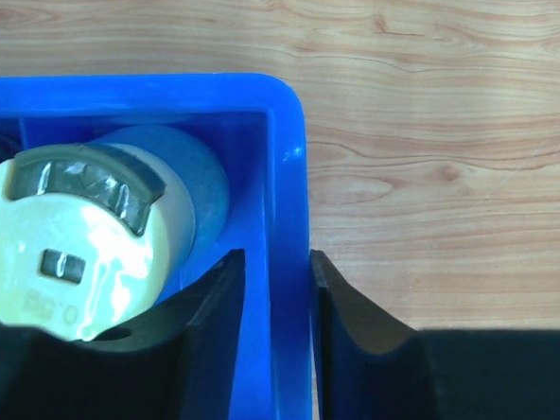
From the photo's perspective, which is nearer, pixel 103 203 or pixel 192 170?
pixel 103 203

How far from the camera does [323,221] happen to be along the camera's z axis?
0.211 meters

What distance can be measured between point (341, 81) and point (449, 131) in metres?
0.063

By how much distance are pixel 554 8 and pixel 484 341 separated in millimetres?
236

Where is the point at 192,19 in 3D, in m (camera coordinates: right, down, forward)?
(-0.041, -0.090, 0.192)

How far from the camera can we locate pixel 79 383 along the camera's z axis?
0.042 meters

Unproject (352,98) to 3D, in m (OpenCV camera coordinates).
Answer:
(0.036, -0.056, 0.202)

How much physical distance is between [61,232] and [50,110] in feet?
0.135

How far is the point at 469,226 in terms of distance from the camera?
0.216 meters

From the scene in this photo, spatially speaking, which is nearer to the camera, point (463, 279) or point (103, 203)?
point (103, 203)

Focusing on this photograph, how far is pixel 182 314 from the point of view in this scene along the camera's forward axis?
0.088 meters

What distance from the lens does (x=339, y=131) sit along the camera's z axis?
0.204m

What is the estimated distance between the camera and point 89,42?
191mm

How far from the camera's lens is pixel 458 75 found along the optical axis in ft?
0.665

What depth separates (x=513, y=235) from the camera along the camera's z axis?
218 mm

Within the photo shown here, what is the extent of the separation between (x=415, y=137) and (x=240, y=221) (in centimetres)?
9.9

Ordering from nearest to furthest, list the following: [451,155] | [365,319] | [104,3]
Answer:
1. [365,319]
2. [104,3]
3. [451,155]

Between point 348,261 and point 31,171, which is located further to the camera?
point 348,261

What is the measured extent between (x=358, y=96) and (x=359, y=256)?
0.273 ft

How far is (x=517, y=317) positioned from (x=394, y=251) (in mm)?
85

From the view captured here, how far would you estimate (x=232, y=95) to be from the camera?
0.381 ft

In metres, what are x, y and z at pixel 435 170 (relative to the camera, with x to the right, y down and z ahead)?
(0.082, -0.021, 0.210)

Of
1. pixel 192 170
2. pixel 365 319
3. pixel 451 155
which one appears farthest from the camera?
pixel 451 155
